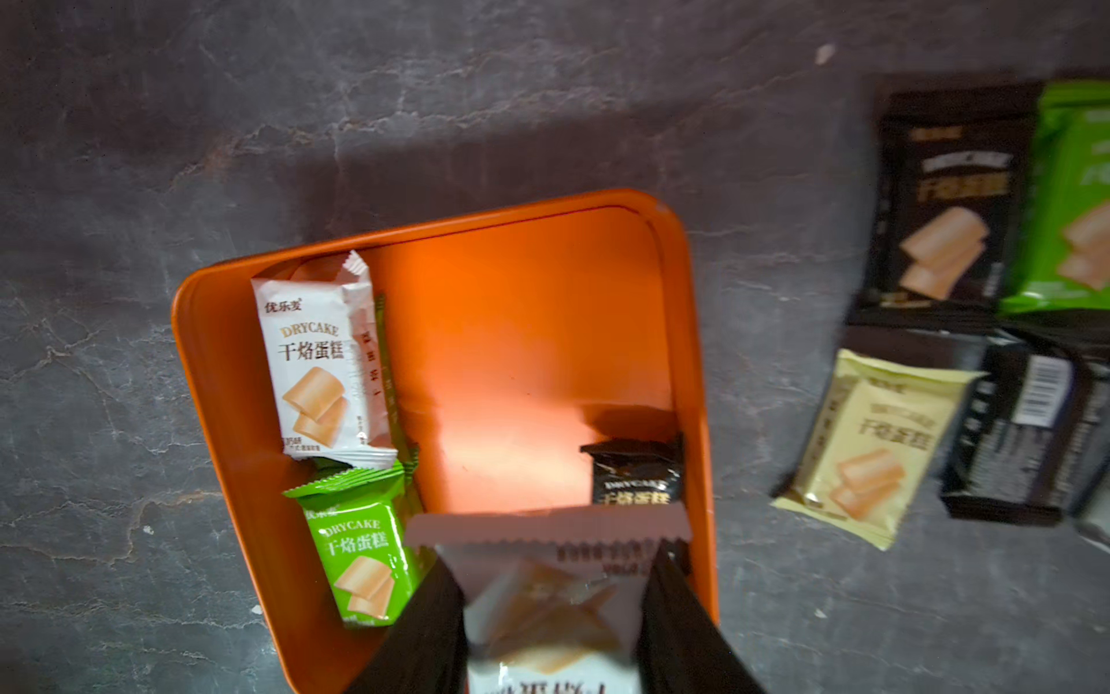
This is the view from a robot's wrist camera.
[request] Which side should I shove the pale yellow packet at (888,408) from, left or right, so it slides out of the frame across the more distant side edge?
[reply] right
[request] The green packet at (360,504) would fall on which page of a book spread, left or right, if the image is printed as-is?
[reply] left
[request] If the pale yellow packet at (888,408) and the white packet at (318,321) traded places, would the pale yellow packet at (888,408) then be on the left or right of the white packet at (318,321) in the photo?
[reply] left
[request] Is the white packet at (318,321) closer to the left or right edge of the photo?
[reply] left
